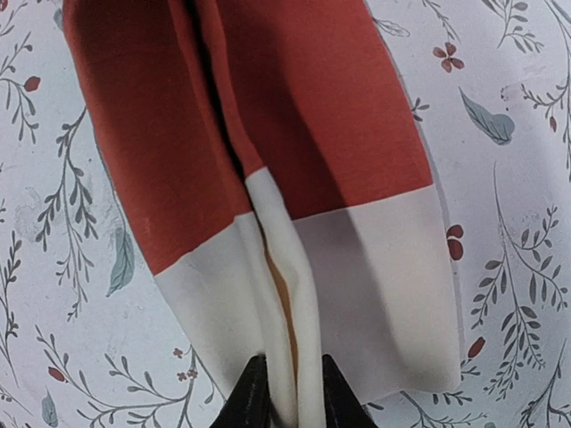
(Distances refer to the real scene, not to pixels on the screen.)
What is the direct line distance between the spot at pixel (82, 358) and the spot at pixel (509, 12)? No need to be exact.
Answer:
24 centimeters.
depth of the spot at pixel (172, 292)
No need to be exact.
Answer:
9 centimeters.
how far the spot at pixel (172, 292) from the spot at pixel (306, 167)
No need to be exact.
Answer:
6 centimeters.
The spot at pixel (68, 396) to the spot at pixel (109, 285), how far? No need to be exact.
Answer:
7 centimeters.
